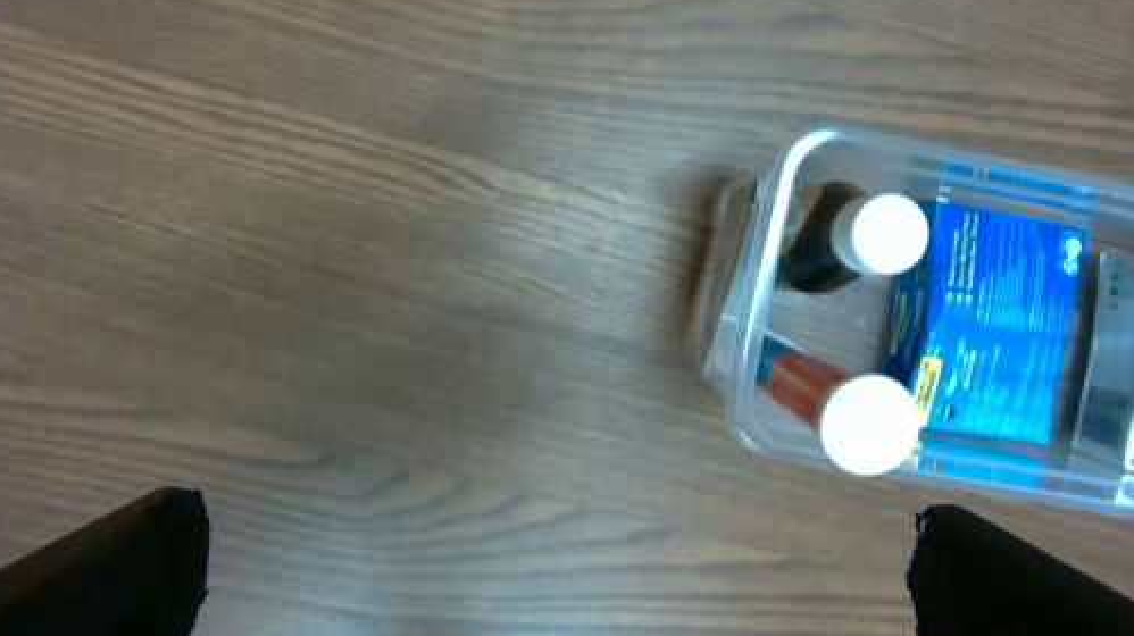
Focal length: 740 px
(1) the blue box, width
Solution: 8.4 centimeters
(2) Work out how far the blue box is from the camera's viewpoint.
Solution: 35.5 centimeters
